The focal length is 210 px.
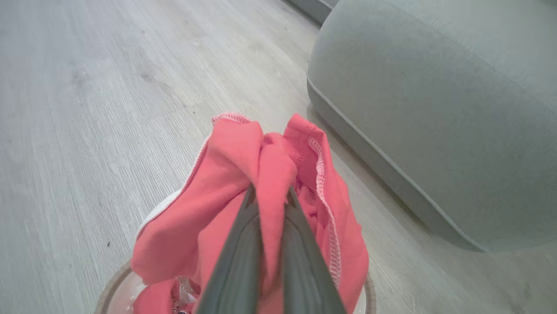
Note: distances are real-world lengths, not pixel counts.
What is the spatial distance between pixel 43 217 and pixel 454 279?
0.871 metres

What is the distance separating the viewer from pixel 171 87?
2.053 ft

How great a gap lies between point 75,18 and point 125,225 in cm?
81.0

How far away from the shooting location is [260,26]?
0.923 meters

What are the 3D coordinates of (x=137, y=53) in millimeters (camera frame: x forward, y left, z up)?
(677, 450, 313)

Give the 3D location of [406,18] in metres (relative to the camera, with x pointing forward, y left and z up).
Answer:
(0.358, -0.226, 0.229)

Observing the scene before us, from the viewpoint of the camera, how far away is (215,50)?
768 mm

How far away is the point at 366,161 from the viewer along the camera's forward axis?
541 mm

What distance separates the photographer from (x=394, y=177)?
18.80 inches

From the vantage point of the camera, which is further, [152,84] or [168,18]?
[168,18]

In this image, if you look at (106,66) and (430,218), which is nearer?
(430,218)

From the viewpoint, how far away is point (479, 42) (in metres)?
0.303

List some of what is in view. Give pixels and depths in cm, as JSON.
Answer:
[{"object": "seat", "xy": [434, 109], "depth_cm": 35.3}]

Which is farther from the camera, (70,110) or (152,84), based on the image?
(152,84)

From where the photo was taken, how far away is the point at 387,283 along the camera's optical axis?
1.431 feet

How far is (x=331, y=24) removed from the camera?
0.460 meters

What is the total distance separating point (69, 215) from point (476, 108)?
731 millimetres

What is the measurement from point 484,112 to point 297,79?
1.814 feet
